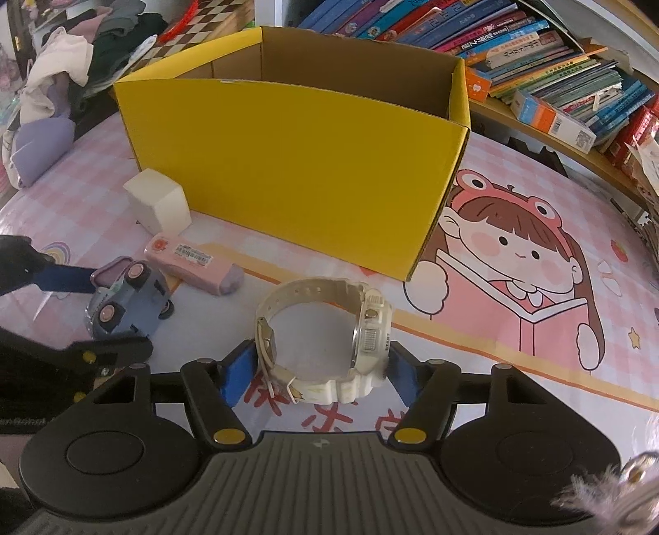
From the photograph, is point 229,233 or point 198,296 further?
point 229,233

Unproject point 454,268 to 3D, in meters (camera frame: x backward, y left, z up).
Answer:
(-0.217, -0.102, 0.004)

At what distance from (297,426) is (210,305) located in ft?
0.304

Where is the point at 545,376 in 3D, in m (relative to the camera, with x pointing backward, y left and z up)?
(-0.164, -0.160, -0.072)

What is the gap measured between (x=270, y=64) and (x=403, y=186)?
11.25 inches

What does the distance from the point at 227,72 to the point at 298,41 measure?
0.294 feet

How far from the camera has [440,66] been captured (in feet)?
0.796

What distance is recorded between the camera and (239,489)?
40 millimetres

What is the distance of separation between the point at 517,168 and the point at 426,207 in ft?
0.928

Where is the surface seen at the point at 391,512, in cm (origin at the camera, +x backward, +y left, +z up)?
(-3.6, -1.1, -3.7)

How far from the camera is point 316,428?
14.9cm

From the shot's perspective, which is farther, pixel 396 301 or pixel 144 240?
pixel 144 240

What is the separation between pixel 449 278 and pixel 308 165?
0.129 m

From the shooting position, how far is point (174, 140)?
180 mm

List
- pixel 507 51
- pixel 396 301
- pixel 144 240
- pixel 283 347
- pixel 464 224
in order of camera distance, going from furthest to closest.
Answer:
pixel 507 51 > pixel 464 224 > pixel 144 240 > pixel 396 301 > pixel 283 347

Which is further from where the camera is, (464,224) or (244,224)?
(464,224)

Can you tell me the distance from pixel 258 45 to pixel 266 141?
242 mm

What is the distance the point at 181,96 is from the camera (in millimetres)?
148

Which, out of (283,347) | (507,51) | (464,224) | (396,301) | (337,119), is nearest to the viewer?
(337,119)

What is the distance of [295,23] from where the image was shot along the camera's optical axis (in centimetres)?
41.7

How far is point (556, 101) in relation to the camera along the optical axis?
322mm

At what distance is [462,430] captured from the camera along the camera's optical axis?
0.054 meters

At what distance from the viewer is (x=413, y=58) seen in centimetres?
24.8
